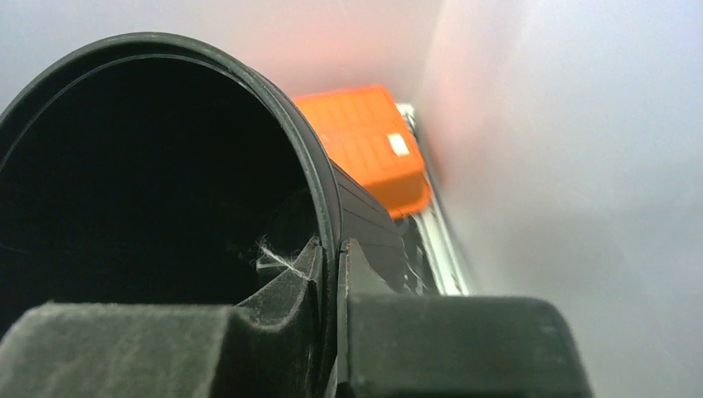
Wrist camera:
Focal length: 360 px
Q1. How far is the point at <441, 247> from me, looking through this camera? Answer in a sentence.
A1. Its depth is about 67.2 cm.

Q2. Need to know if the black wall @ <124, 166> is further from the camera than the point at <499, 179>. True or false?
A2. False

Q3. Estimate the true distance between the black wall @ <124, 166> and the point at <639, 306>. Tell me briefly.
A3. Around 45.0 cm, point to point.

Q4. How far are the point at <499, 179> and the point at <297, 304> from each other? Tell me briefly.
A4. Roughly 50.6 cm in a straight line.

